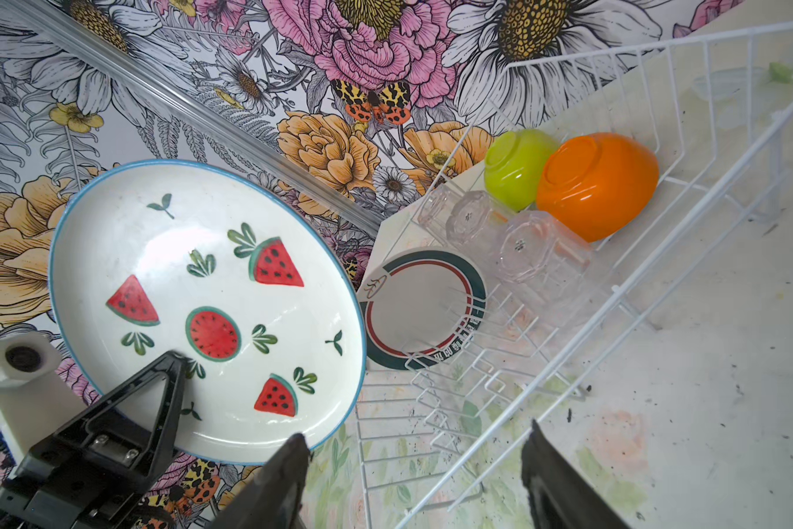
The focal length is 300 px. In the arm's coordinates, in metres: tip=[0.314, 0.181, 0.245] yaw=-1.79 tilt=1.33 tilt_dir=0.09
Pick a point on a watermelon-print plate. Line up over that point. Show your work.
Watermelon-print plate: pixel (189, 267)
Where the gripper would land: (668, 503)
Offset right in the picture ≈ -0.120 m
Offset up in the picture ≈ 0.111 m
Picture right, in the arm's axes = (cos(yaw), sin(yaw)) = (cos(-1.79), sin(-1.79)) = (-0.217, -0.976)
Picture up, in the arm's axes = (-sin(yaw), cos(yaw)) = (0.976, -0.217)
Move = offset right · picture right + offset up · picture up = -0.120 · (-0.217, -0.976) + 0.111 · (0.976, -0.217) = (0.134, 0.093) m
Target = tip + move = (0.314, 0.181) + (0.134, 0.093) = (0.448, 0.274) m
Distance to move = √(0.134² + 0.093²) = 0.163 m
Lined up to begin with (within 0.02 m)? 0.163 ≥ 0.02, so no
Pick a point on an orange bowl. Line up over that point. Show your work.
Orange bowl: pixel (600, 173)
Where the gripper would land: (668, 503)
Offset right in the picture ≈ 0.080 m (measured in the arm's xy plane; from this camera angle, the point appears left of the landing spot)
Offset up in the picture ≈ 0.223 m
Picture right, in the arm's axes = (cos(yaw), sin(yaw)) = (cos(-1.79), sin(-1.79)) = (-0.217, -0.976)
Picture up, in the arm's axes = (-sin(yaw), cos(yaw)) = (0.976, -0.217)
Move = offset right · picture right + offset up · picture up = 0.080 · (-0.217, -0.976) + 0.223 · (0.976, -0.217) = (0.200, -0.126) m
Target = tip + move = (0.314, 0.181) + (0.200, -0.126) = (0.514, 0.055) m
Distance to move = √(0.200² + (-0.126)²) = 0.236 m
Lined up to begin with (within 0.02 m)? 0.236 ≥ 0.02, so no
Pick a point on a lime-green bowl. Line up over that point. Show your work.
Lime-green bowl: pixel (521, 151)
Where the gripper would land: (668, 503)
Offset right in the picture ≈ 0.029 m (measured in the arm's xy plane; from this camera angle, the point appears left of the landing spot)
Offset up in the picture ≈ 0.335 m
Picture right, in the arm's axes = (cos(yaw), sin(yaw)) = (cos(-1.79), sin(-1.79)) = (-0.217, -0.976)
Picture up, in the arm's axes = (-sin(yaw), cos(yaw)) = (0.976, -0.217)
Move = offset right · picture right + offset up · picture up = 0.029 · (-0.217, -0.976) + 0.335 · (0.976, -0.217) = (0.321, -0.101) m
Target = tip + move = (0.314, 0.181) + (0.321, -0.101) = (0.635, 0.080) m
Distance to move = √(0.321² + (-0.101)²) = 0.337 m
Lined up to begin with (within 0.02 m)? 0.337 ≥ 0.02, so no
